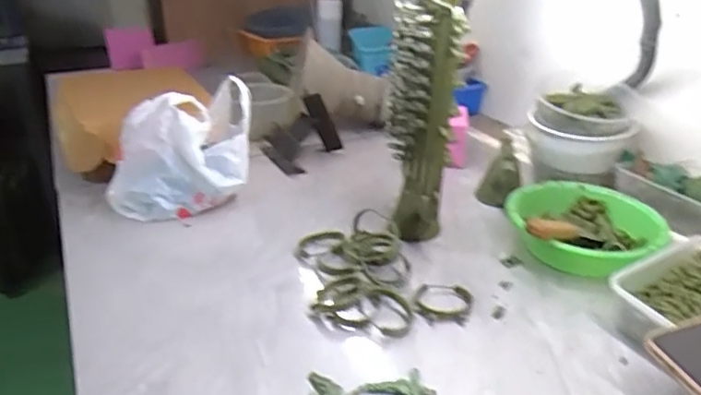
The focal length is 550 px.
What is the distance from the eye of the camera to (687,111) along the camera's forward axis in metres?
0.91

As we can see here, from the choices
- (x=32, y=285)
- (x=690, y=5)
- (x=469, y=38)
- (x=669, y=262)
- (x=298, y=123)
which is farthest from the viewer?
(x=32, y=285)

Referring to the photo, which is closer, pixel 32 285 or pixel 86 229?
pixel 86 229

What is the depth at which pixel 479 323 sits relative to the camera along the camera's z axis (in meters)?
0.64

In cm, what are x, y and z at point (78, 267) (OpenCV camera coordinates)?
(-38.5, 9.9, 78.2)

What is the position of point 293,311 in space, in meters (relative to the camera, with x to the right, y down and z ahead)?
(-0.067, 0.135, 0.655)

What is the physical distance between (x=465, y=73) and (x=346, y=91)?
12.14 inches

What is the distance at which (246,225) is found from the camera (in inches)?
33.44

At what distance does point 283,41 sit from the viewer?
1560 millimetres

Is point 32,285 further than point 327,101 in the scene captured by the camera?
Yes

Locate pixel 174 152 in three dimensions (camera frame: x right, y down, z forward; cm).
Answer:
(-28.3, -7.2, 88.9)

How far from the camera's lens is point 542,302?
680 mm

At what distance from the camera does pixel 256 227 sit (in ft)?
2.78

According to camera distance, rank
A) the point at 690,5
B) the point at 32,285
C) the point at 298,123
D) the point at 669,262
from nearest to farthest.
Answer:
the point at 669,262 < the point at 690,5 < the point at 298,123 < the point at 32,285

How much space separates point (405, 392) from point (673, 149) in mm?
700

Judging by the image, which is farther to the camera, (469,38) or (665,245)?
(469,38)

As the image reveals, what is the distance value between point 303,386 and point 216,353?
0.363 ft

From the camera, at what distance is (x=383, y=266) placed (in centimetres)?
71.7

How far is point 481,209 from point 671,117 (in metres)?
0.35

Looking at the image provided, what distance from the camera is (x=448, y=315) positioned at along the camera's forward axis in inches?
25.42

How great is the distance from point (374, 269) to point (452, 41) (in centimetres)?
29.6

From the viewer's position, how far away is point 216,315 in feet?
2.16

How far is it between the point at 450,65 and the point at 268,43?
1.02m
